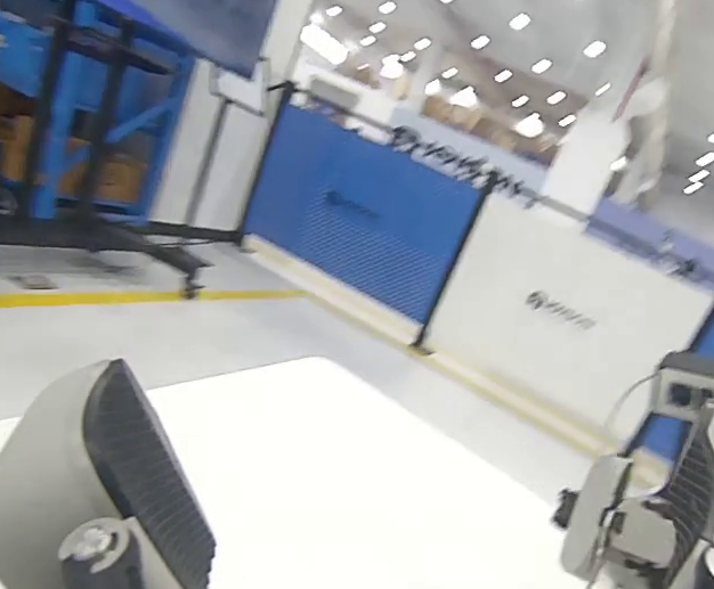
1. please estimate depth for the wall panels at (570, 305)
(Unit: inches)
About 112.5 in.
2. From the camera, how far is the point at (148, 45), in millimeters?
Maybe 2920 mm.
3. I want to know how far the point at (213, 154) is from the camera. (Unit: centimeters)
It's about 346.0 cm away.
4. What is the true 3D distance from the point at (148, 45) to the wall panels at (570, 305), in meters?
Best guess: 2.461 m.
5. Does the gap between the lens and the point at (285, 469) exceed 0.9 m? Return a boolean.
False
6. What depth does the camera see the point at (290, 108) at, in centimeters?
Maybe 360.3 cm.
